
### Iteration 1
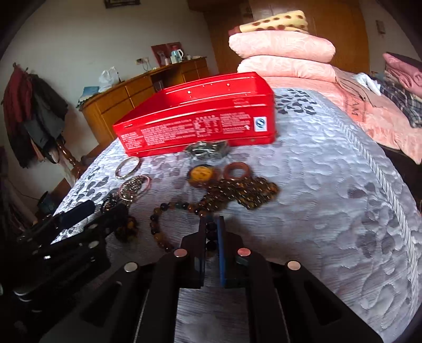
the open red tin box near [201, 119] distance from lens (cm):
19.1
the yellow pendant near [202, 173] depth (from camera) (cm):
17.5
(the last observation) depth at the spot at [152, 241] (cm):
13.2

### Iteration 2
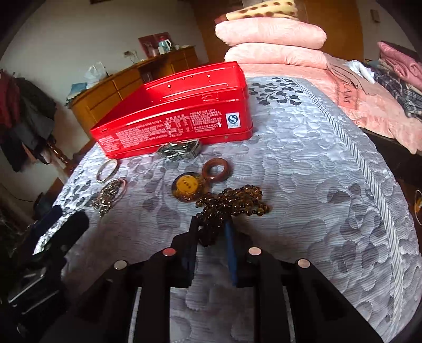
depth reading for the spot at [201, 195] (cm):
15.0

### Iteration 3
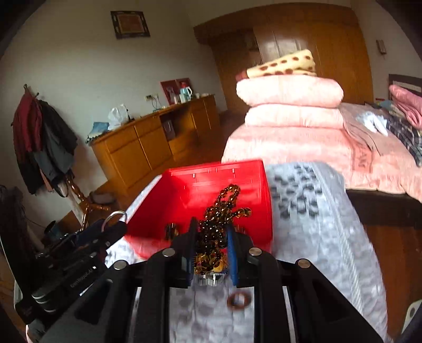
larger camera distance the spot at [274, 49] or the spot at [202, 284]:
spot at [274, 49]
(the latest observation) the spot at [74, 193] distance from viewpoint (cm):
120.6
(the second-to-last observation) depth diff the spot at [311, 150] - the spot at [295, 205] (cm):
3.6
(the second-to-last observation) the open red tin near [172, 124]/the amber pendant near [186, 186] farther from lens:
open red tin
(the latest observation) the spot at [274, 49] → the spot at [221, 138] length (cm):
222.4
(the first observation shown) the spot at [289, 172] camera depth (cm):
15.5
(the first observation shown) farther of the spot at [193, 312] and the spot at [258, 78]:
spot at [258, 78]
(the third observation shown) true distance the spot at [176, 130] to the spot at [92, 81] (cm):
142.4
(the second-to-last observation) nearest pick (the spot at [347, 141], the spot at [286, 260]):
spot at [286, 260]
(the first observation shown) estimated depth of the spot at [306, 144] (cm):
18.2
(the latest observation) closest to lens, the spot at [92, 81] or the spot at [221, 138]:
spot at [92, 81]
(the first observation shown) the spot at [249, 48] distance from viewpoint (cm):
70.8
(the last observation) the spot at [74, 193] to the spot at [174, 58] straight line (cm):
276.8
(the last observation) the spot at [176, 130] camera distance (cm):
226.8
